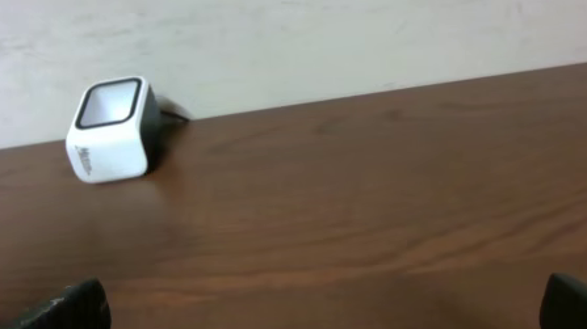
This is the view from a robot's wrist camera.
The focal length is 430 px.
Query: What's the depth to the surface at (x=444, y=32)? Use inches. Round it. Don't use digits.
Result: Twenty-two inches
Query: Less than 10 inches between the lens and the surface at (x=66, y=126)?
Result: Nope
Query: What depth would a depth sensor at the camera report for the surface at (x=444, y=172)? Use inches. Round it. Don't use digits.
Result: Sixteen inches
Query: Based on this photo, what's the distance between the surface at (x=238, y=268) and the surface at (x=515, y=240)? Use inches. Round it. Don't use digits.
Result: Nine inches
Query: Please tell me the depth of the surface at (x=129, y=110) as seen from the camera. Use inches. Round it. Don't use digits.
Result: Twenty inches
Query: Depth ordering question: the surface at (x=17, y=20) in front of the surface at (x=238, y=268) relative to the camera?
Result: Nope
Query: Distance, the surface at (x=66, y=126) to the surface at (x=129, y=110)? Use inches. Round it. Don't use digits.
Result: Eight inches
